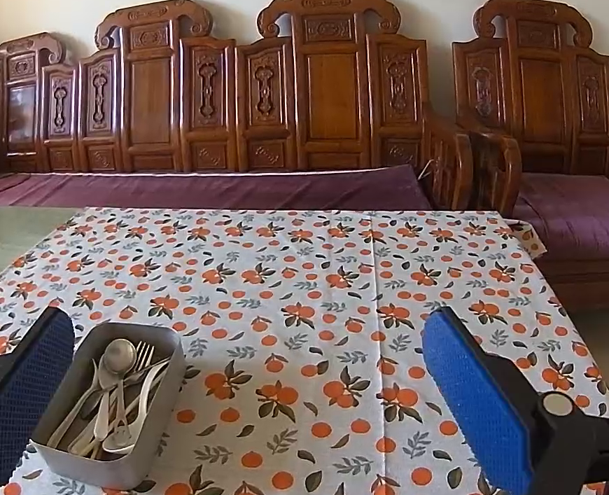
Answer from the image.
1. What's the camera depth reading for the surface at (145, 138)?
62.7 inches
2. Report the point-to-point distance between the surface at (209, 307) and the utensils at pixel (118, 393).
8.4 inches
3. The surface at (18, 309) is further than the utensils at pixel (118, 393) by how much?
5.7 inches
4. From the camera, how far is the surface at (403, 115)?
57.6 inches
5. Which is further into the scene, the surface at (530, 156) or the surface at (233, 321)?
The surface at (530, 156)
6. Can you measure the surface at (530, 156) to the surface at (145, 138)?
59.0 inches
